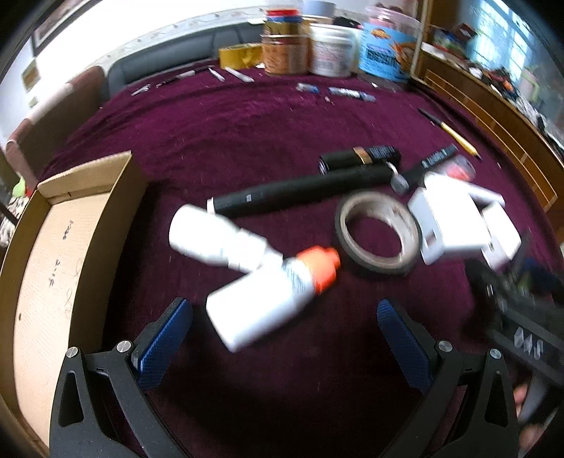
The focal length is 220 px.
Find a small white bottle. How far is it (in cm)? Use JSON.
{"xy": [255, 304], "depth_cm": 8.7}
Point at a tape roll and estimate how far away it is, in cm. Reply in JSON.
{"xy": [371, 204], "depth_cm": 13.2}
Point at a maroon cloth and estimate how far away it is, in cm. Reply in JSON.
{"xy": [322, 387], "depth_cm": 8.8}
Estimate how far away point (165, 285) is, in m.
0.12
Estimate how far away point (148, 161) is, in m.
0.18
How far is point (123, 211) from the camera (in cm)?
12.4
